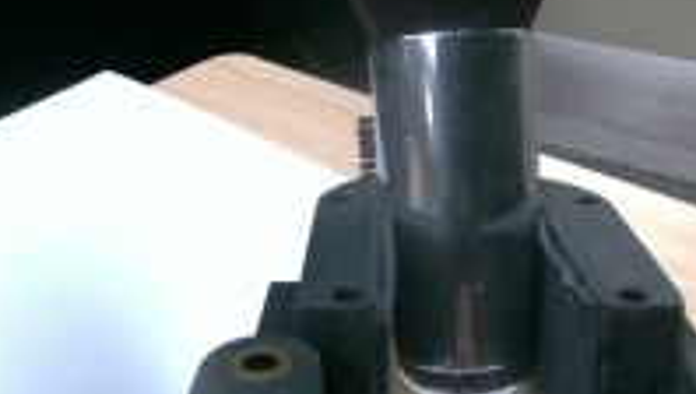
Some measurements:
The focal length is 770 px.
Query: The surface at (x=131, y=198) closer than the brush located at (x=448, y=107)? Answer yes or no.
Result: no
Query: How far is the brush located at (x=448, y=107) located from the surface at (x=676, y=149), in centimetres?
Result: I get 154.2 cm.
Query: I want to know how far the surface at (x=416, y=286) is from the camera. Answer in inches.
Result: Depth: 3.5 in.
